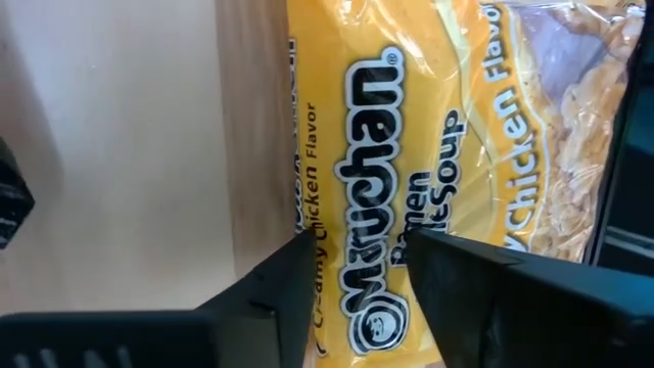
### What's the camera's distance to the point at x=14, y=238 (centimeters)? Format: JSON
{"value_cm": 7.5}

### How far into the scene is the point at x=94, y=66, counting from the camera (centimeters)? Format: JSON
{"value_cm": 7.4}

### From this vantage point, how far off is the point at x=213, y=16 (centimeters)? Format: JSON
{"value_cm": 8.3}

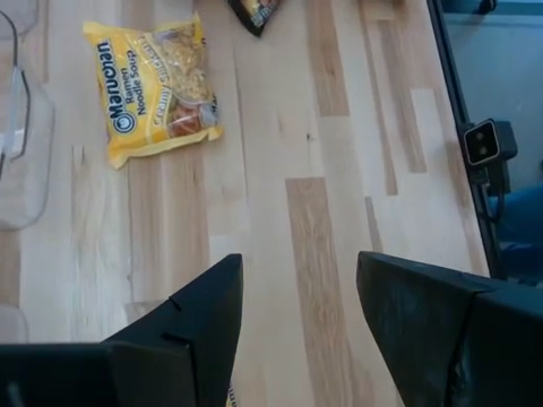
### What's the camera's distance to the point at x=50, y=67 (centimeters)? Format: JSON
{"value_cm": 38.5}

### How far into the scene is the point at x=83, y=86, counting from the camera (centimeters)? Format: JSON
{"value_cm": 38.7}

### From this vantage point, how far off is the point at x=156, y=247 (centimeters)? Format: JSON
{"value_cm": 36.2}

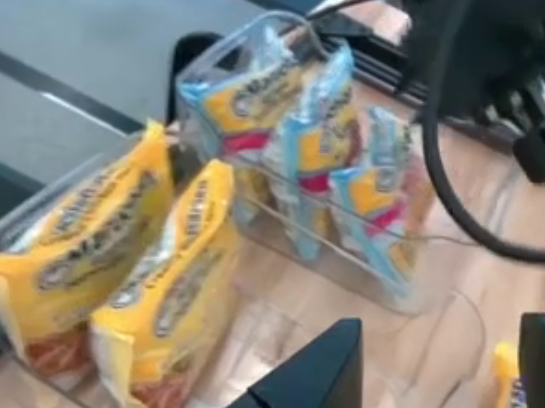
### What's the camera's distance to the point at x=58, y=172 (centimeters)? Format: JSON
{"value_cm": 158.8}

### How far into the scene is the point at x=226, y=344, counting from the camera (centimeters)? Format: JSON
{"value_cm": 43.1}

### From this vantage point, how far off is the point at x=283, y=311 (centimeters)? Format: JSON
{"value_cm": 45.9}

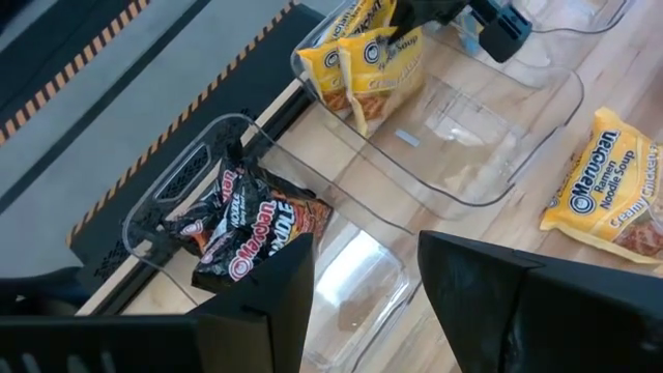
### What's the camera's distance to the point at x=83, y=223 (centimeters)? Format: JSON
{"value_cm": 129.7}

### How far into the scene is the point at x=369, y=110, counting from the camera (centimeters)? Format: JSON
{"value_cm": 38.1}

### From this vantage point, how far off is the point at x=432, y=86 (centimeters)? Format: JSON
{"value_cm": 44.3}

